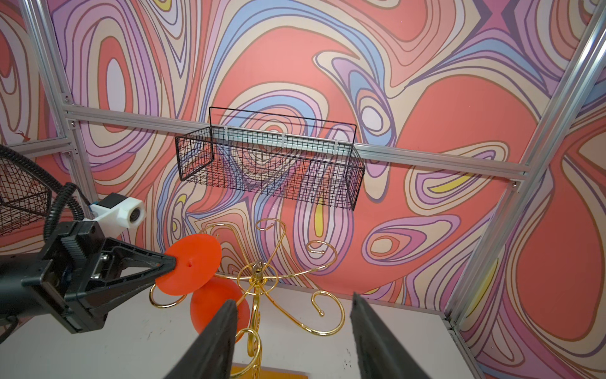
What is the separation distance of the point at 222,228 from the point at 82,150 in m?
0.470

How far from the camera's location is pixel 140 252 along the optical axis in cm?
25.2

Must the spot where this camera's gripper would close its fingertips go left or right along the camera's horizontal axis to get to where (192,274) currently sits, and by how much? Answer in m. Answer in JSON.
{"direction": "left", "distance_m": 0.117}

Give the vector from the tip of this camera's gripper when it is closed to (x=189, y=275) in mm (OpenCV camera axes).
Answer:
(-120, 42, 149)

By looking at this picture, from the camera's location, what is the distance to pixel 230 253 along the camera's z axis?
0.732 m

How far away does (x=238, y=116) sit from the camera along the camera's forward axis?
0.581 metres

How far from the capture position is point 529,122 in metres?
0.490

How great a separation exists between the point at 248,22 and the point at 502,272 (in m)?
0.875

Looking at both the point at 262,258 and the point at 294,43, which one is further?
the point at 262,258

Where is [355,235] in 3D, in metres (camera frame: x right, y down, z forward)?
(0.196, 0.135, 0.660)

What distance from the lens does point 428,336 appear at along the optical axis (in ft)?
1.979

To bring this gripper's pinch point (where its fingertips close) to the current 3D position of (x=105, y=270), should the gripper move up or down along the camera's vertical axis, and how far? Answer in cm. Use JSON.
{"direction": "down", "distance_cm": 3.1}

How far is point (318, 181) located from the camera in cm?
61.7

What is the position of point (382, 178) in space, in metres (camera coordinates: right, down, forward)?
(0.248, -0.028, 0.589)

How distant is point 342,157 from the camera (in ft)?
1.896

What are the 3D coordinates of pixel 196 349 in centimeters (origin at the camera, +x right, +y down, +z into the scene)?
(-3.0, 4.7, 6.7)

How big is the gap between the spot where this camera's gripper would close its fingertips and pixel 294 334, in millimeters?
571

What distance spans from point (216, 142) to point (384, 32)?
18.96 inches

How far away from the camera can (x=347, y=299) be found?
27.31 inches

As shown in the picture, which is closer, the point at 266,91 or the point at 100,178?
the point at 266,91

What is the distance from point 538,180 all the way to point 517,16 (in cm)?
33.6

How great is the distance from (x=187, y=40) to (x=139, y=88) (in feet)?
0.617

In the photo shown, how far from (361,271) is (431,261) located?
214mm

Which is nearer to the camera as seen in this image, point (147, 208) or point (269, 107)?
point (269, 107)

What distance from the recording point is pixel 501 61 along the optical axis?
46.4 cm
